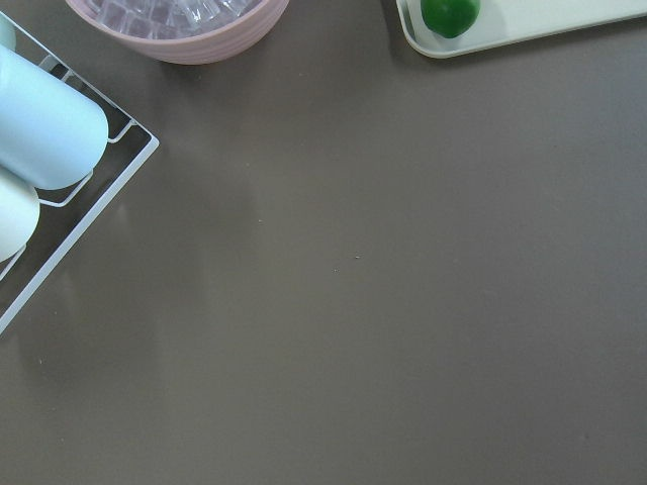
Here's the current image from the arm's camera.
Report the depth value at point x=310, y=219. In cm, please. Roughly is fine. 41 centimeters
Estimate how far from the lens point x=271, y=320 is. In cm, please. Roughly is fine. 40 centimeters
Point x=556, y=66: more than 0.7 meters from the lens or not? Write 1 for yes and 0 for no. 0
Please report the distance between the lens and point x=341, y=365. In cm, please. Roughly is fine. 39 centimeters
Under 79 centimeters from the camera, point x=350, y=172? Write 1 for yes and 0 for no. 1
